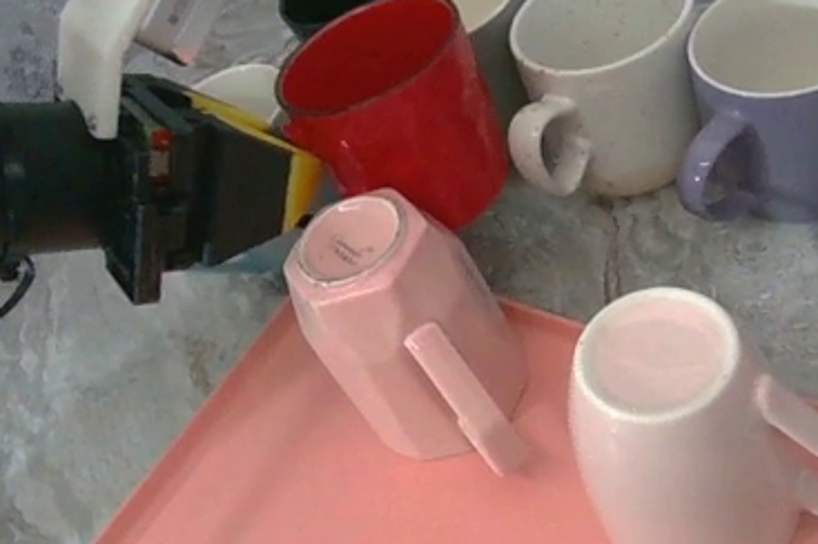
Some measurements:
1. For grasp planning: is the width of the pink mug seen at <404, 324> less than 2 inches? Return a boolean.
false
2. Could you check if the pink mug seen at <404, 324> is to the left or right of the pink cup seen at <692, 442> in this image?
left
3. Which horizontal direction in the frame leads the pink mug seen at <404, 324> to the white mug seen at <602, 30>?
right
